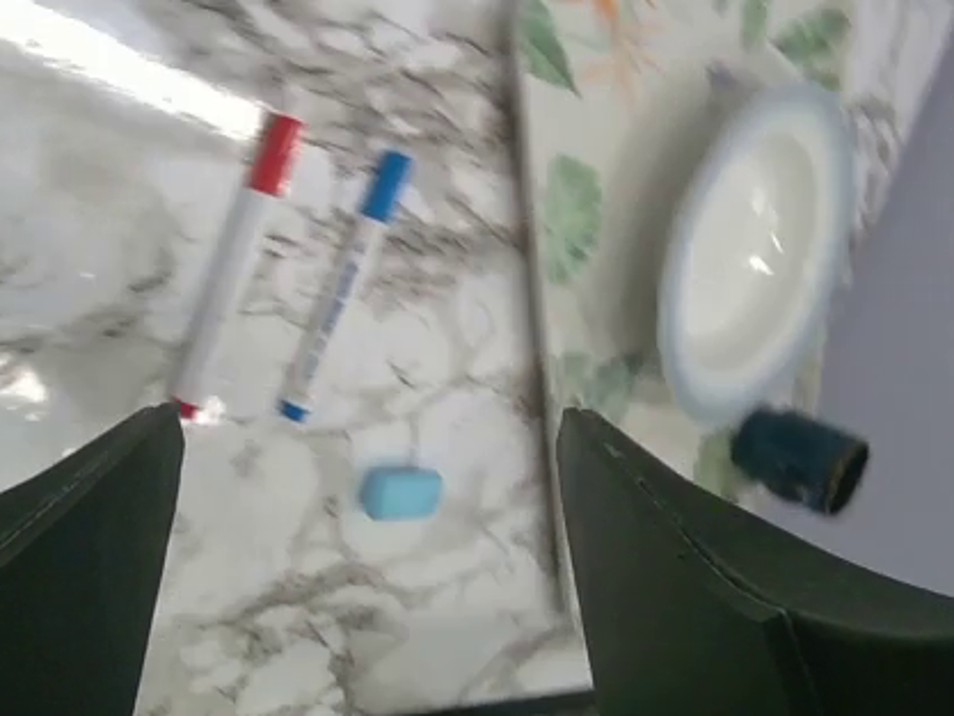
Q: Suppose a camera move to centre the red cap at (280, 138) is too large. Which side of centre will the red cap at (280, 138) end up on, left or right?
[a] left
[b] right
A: b
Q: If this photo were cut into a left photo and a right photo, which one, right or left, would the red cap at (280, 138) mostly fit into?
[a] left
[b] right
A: a
